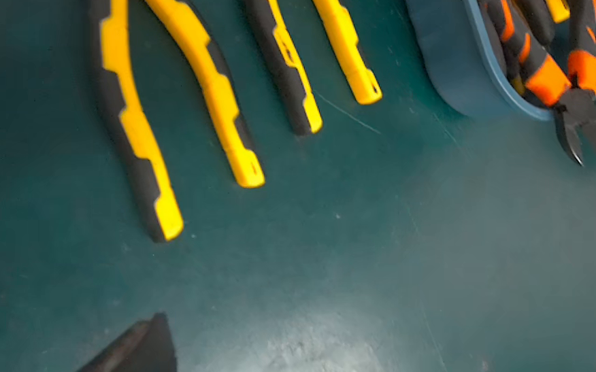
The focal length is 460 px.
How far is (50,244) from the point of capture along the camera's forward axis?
0.203m

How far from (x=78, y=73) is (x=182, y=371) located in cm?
12.4

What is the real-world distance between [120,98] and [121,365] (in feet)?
0.407

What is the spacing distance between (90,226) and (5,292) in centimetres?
3.1

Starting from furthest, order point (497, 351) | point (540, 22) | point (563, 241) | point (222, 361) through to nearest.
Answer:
point (563, 241)
point (497, 351)
point (540, 22)
point (222, 361)

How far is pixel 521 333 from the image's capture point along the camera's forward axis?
0.304 m

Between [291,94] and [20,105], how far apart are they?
10.7cm

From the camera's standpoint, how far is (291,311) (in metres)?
0.240

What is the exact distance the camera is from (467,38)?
0.226 meters

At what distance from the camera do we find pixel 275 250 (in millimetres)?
238

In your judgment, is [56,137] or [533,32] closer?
[56,137]

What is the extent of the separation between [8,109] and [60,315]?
75 mm

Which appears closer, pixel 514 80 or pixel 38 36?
pixel 38 36

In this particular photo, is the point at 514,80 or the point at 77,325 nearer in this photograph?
the point at 77,325

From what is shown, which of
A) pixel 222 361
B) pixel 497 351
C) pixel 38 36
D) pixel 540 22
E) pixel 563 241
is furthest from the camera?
pixel 563 241

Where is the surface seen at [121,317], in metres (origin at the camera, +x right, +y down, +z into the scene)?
(-0.066, 0.045, 0.212)

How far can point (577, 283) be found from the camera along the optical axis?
332 mm

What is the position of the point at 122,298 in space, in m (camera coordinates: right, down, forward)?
(-0.066, 0.039, 0.212)

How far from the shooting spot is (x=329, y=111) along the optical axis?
252 mm

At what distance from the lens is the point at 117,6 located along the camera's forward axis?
19.6 centimetres

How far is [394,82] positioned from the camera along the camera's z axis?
0.886 ft

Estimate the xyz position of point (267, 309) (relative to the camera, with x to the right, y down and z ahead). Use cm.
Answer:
(-1.1, 5.2, 23.6)

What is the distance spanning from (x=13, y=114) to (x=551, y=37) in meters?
0.275
